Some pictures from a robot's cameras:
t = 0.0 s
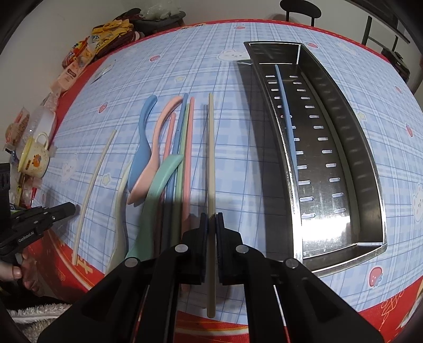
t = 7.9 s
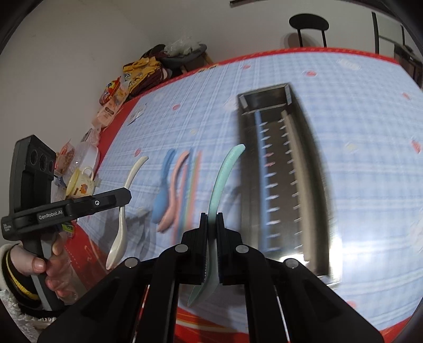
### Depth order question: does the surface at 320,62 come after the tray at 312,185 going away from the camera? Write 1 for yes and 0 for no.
1

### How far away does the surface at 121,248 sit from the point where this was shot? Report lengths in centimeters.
16 centimetres

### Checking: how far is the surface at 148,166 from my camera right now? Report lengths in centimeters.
34 centimetres

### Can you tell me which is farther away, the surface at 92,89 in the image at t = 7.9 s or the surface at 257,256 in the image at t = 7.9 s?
The surface at 92,89 in the image at t = 7.9 s

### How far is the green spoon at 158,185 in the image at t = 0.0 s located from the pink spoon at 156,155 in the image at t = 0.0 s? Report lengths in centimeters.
3 centimetres

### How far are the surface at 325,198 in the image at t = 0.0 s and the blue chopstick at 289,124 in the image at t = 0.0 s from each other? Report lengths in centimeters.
9 centimetres

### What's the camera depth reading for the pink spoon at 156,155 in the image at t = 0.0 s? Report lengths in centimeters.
16 centimetres

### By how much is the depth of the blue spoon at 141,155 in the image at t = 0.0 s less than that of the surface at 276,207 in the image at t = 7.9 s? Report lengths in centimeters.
3 centimetres

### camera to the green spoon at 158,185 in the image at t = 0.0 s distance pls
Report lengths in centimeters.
15 centimetres

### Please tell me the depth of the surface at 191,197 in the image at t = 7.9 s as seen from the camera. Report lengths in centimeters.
25 centimetres

